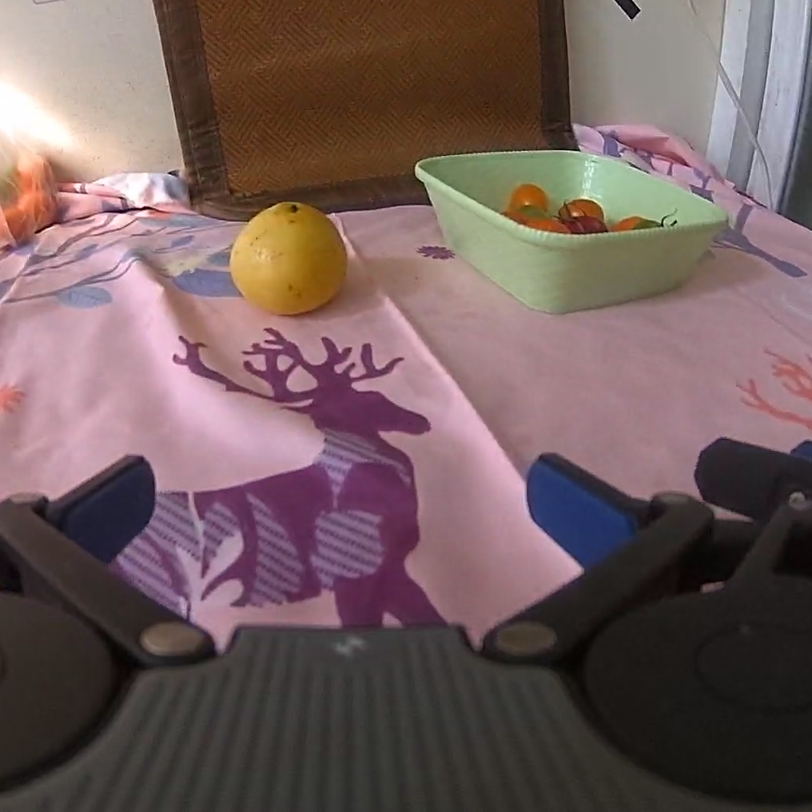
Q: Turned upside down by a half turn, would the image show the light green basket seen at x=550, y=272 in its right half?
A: No
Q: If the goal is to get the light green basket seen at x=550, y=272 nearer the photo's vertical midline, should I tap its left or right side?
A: Right
